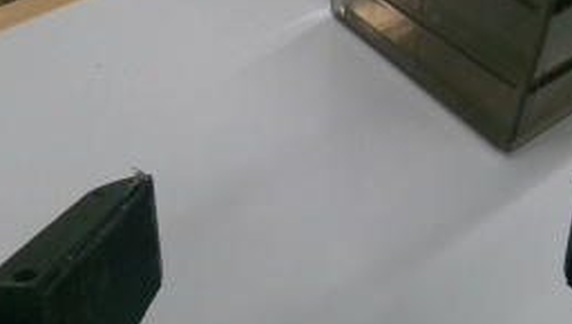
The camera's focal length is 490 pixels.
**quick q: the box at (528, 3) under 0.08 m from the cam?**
No

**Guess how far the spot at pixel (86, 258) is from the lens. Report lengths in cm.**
The spot at pixel (86, 258) sits about 7.2 cm away.

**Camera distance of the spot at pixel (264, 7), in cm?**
29.5 cm.

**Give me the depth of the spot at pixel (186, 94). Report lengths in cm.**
About 25.5 cm from the camera.

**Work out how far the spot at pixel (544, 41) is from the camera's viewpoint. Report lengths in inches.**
Somewhere near 6.1 in.

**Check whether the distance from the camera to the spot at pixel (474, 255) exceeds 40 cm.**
No

